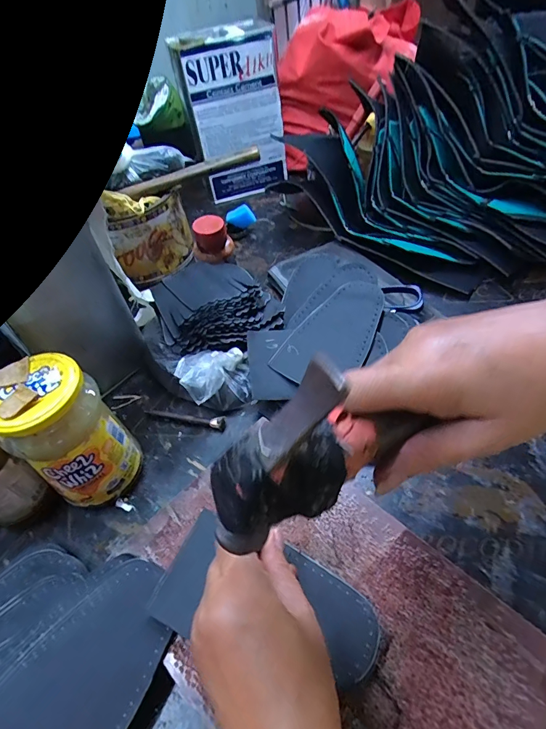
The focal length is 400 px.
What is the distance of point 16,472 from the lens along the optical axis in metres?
0.331

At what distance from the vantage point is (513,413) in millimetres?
181

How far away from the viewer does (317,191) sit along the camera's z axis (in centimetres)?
56.1

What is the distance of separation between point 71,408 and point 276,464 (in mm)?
206

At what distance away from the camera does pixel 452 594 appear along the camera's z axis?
271 mm

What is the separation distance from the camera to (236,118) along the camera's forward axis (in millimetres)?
661

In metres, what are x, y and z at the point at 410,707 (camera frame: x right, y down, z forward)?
(0.081, 0.202, 0.237)

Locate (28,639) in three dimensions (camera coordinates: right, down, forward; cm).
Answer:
(-16.8, 18.8, 27.6)

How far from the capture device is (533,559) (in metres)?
0.297

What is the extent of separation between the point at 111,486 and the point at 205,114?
1.916 ft

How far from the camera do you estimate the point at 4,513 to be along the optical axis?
13.44 inches

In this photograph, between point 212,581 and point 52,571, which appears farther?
point 52,571

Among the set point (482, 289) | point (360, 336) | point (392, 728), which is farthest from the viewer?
point (482, 289)

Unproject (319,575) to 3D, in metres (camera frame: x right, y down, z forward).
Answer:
(0.033, 0.151, 0.288)

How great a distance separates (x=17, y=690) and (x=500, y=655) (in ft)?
0.993

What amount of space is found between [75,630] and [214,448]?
0.176 meters

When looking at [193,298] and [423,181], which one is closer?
[193,298]

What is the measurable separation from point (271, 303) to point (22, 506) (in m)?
0.306

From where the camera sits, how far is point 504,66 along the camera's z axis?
1.498 ft

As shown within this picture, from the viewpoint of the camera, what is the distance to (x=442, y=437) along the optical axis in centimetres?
19.5

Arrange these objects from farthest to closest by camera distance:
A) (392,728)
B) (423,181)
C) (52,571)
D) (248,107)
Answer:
(248,107) → (423,181) → (52,571) → (392,728)

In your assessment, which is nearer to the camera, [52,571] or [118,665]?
[118,665]

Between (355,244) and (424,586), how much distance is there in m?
0.413
